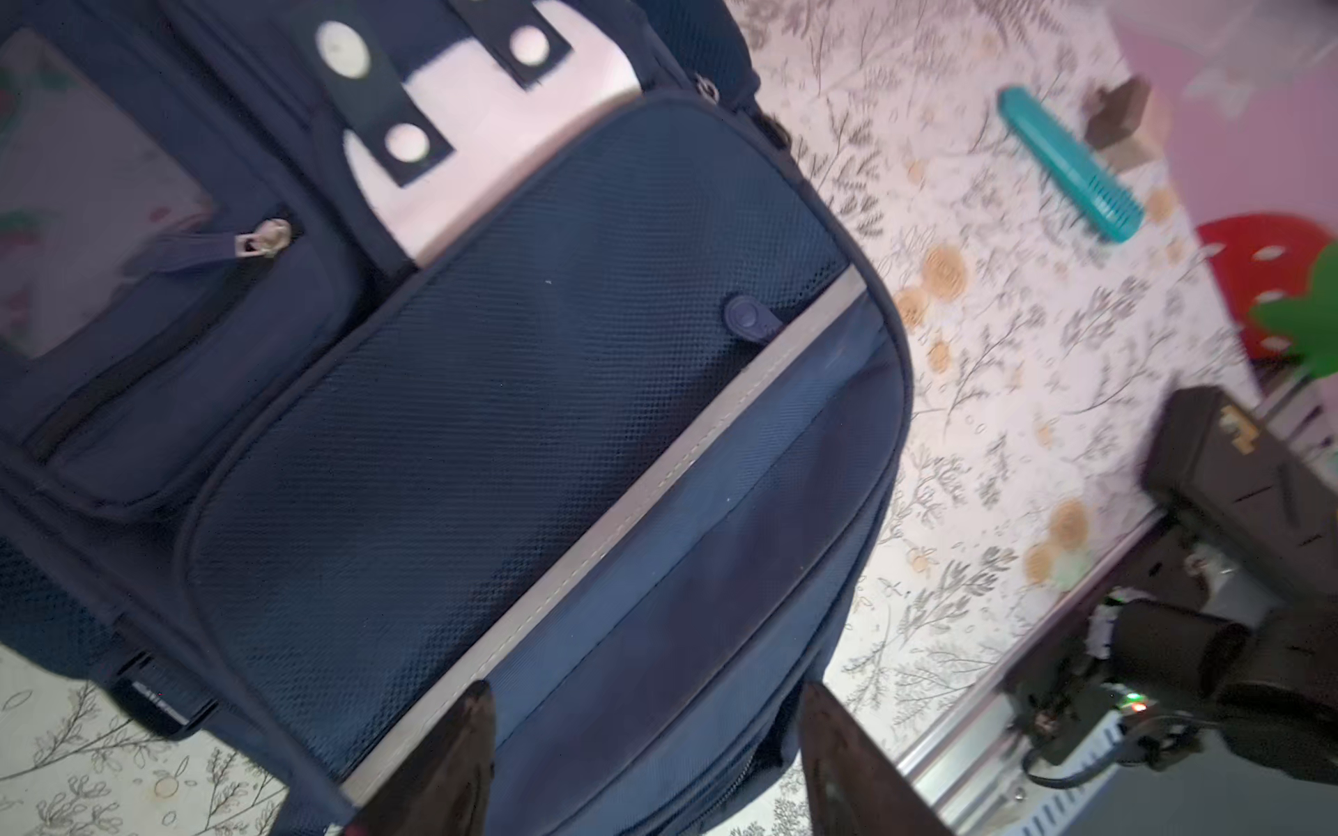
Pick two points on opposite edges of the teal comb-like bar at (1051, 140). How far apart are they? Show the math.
Actual span ≈ 14.3 cm
Edge pixels: (1007, 88), (1133, 234)
Apparent span = sqrt((1133 - 1007)^2 + (234 - 88)^2) = 193 px
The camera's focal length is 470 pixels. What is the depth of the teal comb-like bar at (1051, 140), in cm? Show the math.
Distance = focal length * actual span / apparent span = 470 * 14.3 / 193 = 34.8 cm
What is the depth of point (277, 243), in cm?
16.8
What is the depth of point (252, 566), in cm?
14.3
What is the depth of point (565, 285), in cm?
16.2
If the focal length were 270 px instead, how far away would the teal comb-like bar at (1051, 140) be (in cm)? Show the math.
Distance = focal length * actual span / apparent span = 270 * 14.3 / 193 = 20.0 cm
